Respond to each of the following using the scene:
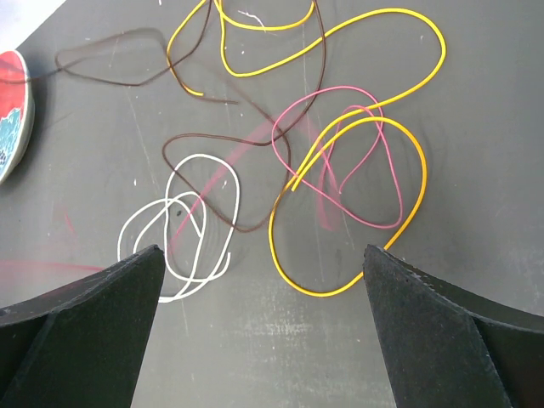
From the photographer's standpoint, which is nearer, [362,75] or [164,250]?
[362,75]

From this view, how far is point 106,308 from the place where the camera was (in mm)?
95

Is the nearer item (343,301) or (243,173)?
(343,301)

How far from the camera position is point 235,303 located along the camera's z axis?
236mm

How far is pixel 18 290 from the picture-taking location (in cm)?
42.3

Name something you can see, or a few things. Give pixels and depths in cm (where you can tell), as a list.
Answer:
- white coil (180,228): 27.6 cm
- pink cable (395,181)
- red plate (8,110): 49.2 cm

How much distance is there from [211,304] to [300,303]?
75 mm

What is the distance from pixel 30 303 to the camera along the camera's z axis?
8.2cm

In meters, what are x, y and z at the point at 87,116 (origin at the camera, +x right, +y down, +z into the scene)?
(-0.216, -0.106, 0.386)

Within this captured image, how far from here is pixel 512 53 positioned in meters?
0.164

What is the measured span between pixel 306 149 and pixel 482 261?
0.392 feet

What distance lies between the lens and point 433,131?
0.180 m

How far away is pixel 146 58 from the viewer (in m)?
0.336

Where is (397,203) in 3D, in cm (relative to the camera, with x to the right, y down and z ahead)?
(7.0, -0.2, 18.5)

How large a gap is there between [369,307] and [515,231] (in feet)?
0.266

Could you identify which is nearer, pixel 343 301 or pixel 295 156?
pixel 343 301

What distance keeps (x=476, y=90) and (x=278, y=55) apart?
0.445 feet

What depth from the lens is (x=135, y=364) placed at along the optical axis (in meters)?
0.116
